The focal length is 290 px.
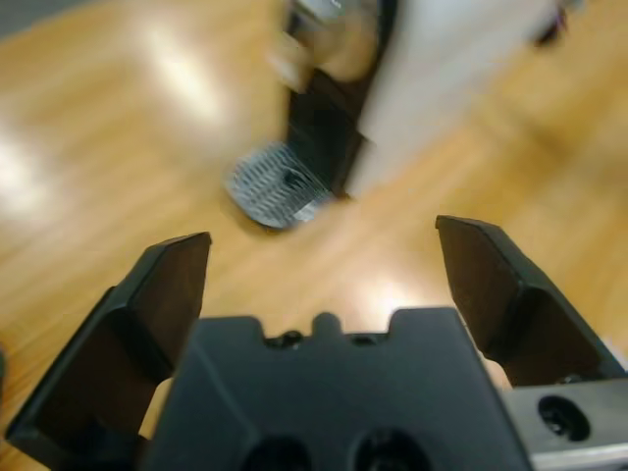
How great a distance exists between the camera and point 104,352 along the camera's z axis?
0.226 ft

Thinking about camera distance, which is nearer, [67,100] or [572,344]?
[572,344]

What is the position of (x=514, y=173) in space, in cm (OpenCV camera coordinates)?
(23.0, -9.6, 34.4)

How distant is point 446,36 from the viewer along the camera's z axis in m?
0.152

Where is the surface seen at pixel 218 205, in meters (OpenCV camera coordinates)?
(-0.099, -0.047, 0.283)

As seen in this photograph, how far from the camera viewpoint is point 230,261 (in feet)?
0.874

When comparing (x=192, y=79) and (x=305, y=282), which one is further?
(x=192, y=79)

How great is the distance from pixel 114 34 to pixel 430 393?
48.3 centimetres

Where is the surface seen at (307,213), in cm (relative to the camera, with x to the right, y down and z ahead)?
(-1.2, -3.7, 26.5)

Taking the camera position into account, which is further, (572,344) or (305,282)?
(305,282)

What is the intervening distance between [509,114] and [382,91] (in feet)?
1.041

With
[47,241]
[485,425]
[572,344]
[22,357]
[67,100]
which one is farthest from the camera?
[67,100]

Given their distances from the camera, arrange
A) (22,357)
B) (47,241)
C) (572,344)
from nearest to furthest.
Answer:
(572,344), (22,357), (47,241)

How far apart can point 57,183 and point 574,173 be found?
0.570 m

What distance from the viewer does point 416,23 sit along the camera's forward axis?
0.127 metres

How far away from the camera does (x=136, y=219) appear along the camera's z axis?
0.880 ft

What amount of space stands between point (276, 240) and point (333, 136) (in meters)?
0.109

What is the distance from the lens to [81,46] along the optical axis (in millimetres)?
325

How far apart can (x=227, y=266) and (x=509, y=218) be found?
304 mm

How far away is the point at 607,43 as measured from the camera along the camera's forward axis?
478 mm

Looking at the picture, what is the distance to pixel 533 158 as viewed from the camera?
1.170 ft

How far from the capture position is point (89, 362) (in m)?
0.064

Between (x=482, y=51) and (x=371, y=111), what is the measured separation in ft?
0.336
